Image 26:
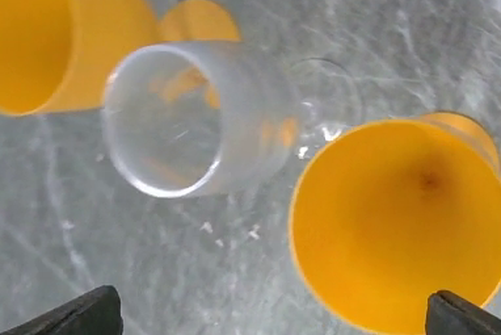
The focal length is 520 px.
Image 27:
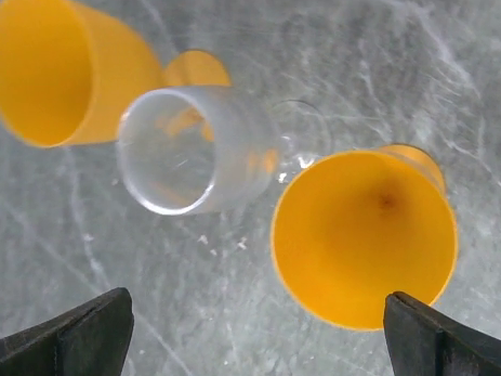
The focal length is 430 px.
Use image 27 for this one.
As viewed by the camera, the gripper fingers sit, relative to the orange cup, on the right.
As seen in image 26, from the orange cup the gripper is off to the right.
